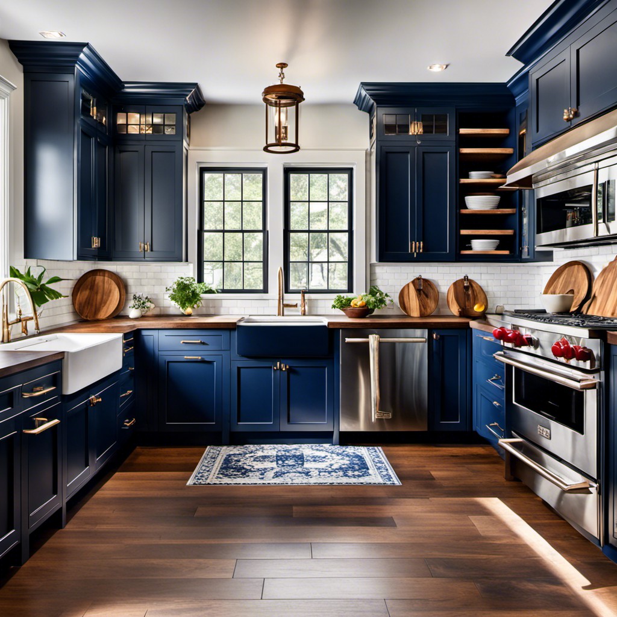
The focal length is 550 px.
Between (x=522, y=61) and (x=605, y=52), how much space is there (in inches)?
44.4

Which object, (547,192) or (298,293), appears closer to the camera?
(547,192)

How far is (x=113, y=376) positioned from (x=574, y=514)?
2.79 metres

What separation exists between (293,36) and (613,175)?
212 centimetres

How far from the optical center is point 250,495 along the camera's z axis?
3252mm

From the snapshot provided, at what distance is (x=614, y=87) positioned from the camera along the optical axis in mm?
2750

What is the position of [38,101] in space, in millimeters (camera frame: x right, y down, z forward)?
(-1856, -1422, 3744)

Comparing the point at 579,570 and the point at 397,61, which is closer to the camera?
the point at 579,570

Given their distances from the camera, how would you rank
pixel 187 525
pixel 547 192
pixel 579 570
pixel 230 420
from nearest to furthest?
pixel 579 570, pixel 187 525, pixel 547 192, pixel 230 420

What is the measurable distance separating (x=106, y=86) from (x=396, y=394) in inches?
131

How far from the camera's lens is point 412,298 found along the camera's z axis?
487 centimetres

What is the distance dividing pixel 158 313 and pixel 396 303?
215 centimetres

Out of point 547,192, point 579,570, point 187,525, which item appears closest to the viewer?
point 579,570

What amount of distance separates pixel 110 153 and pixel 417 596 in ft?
13.0

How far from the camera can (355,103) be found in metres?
4.86

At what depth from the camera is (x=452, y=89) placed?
4504 mm

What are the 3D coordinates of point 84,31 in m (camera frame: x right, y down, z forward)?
(-1.43, -1.77, 3.49)

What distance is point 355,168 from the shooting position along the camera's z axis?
193 inches

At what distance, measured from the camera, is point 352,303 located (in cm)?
455

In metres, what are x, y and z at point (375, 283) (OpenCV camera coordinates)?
(0.61, -0.23, 4.94)

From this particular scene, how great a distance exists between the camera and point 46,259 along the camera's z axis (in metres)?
3.92

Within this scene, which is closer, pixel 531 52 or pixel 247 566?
pixel 247 566

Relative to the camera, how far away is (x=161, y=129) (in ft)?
15.0
